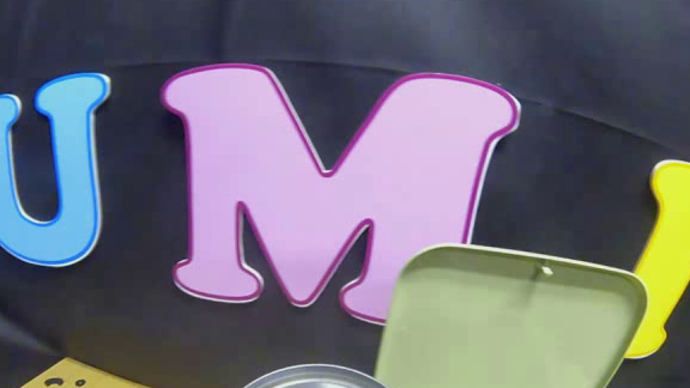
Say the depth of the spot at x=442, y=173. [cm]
Approximately 35.8cm.
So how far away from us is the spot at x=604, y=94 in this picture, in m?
Maybe 0.312m.
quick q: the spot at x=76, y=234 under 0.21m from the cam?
No.
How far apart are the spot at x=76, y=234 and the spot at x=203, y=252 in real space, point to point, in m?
roughly 0.202m
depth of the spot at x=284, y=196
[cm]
It's about 38.7cm away.
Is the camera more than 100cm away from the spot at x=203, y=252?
No.
